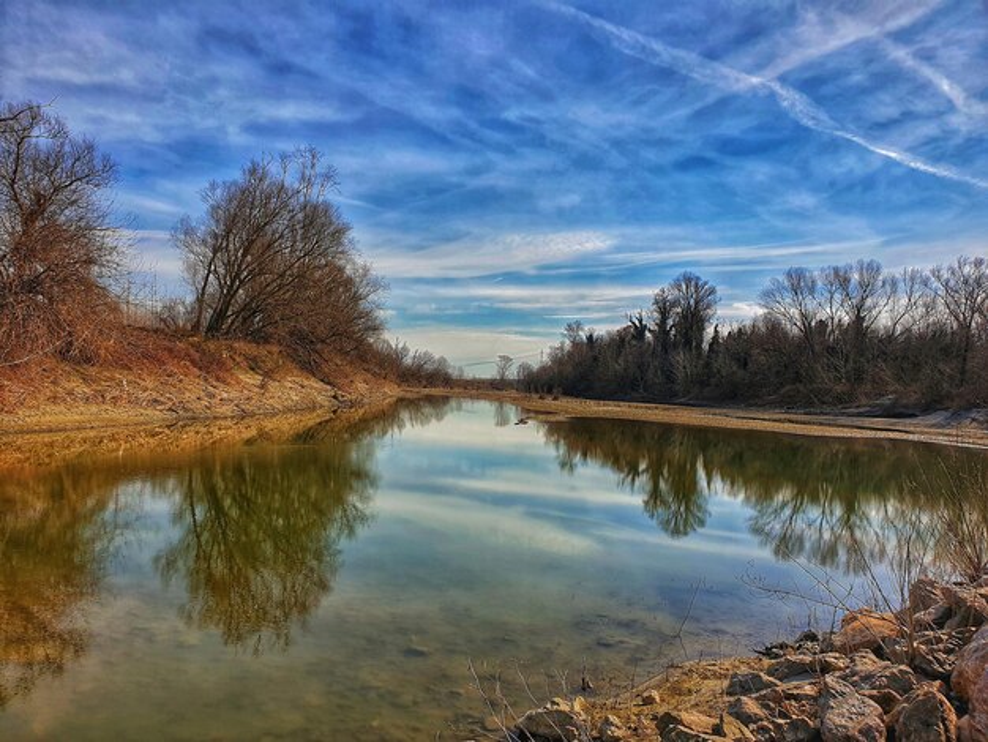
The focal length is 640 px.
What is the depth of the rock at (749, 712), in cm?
394.7
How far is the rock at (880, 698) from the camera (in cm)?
378.9
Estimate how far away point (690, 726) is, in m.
4.00
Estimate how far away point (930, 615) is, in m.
5.05
